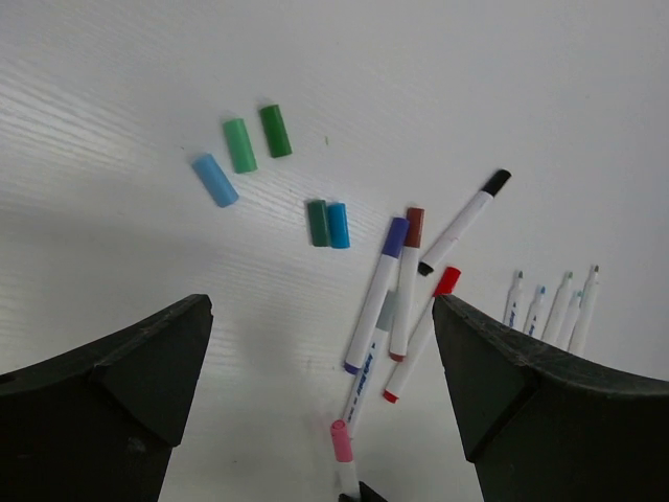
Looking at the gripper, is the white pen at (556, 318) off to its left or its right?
right

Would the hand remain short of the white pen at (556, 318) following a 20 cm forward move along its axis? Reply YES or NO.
NO.

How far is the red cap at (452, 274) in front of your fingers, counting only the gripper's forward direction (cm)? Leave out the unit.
12.1

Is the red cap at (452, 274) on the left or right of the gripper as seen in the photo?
right

